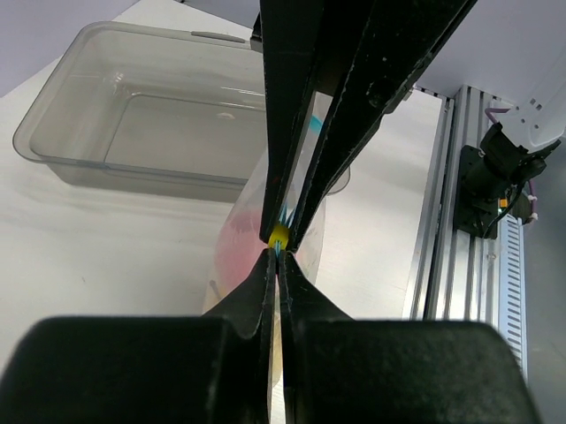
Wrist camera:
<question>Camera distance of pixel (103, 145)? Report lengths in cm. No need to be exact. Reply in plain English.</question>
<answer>Roughly 53 centimetres from the viewpoint.</answer>
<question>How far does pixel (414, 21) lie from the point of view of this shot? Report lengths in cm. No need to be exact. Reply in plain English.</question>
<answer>9 centimetres from the camera.</answer>
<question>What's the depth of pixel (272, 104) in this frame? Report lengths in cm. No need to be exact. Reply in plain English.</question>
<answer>Maybe 12 centimetres.</answer>
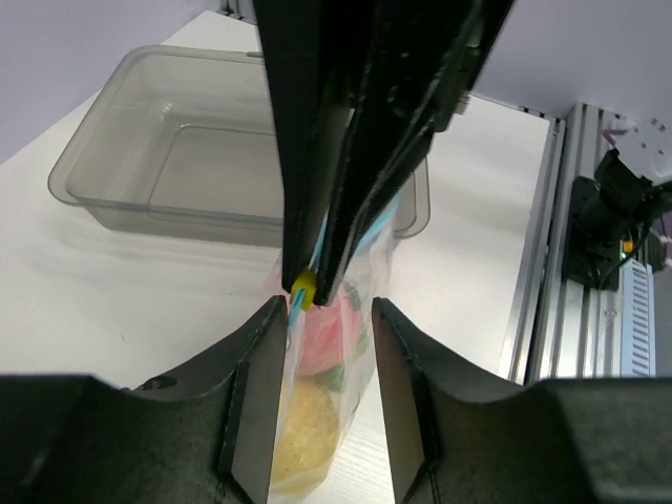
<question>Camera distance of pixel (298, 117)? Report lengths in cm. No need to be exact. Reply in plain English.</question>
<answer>Roughly 11 centimetres from the viewpoint.</answer>
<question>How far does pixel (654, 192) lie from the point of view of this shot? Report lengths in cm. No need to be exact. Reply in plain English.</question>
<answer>45 centimetres from the camera.</answer>
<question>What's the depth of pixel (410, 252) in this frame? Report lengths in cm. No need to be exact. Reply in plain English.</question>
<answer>Maybe 54 centimetres.</answer>
